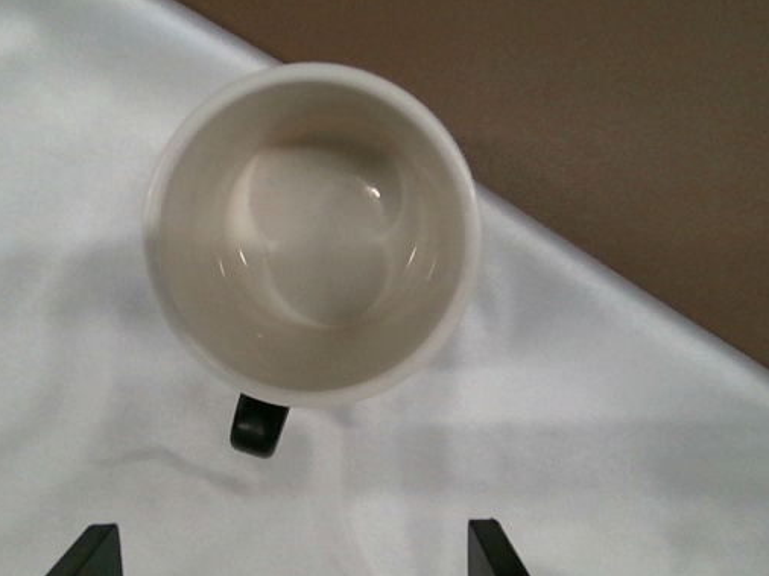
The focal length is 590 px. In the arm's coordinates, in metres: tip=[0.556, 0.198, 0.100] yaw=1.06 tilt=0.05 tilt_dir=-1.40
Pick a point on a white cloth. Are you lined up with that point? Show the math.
White cloth: pixel (29, 405)
Spot straight below the gripper: (316, 421)
Gap right in the image ≈ -0.128 m
Gap up in the image ≈ 0.007 m
Image right, in the arm's axes = (cos(yaw), sin(yaw)) = (cos(1.06), sin(1.06)) = (0.489, 0.872)
Image up, in the arm's axes = (-sin(yaw), cos(yaw)) = (-0.872, 0.489)
Move = gap right × image right + gap up × image up = -0.128 × (0.489, 0.872) + 0.007 × (-0.872, 0.489) = (-0.069, -0.108) m
Target = tip + move = (0.556, 0.198) + (-0.069, -0.108) = (0.487, 0.090) m
Distance to move = √((-0.069)² + (-0.108)²) = 0.128 m
Lined up (within 0.02 m)? 0.128 ≥ 0.02, so no
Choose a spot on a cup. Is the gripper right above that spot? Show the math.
Cup: pixel (312, 222)
Spot straight below the gripper: (316, 421)
Gap right in the image ≈ 0.000 m
Gap up in the image ≈ 0.085 m
Image right, in the arm's axes = (cos(yaw), sin(yaw)) = (cos(1.06), sin(1.06)) = (0.489, 0.872)
Image up, in the arm's axes = (-sin(yaw), cos(yaw)) = (-0.872, 0.489)
Move = gap right × image right + gap up × image up = 0.000 × (0.489, 0.872) + 0.085 × (-0.872, 0.489) = (-0.074, 0.042) m
Target = tip + move = (0.556, 0.198) + (-0.074, 0.042) = (0.482, 0.240) m
Distance to move = √((-0.074)² + 0.042²) = 0.085 m
Lined up (within 0.02 m)? 0.085 ≥ 0.02, so no
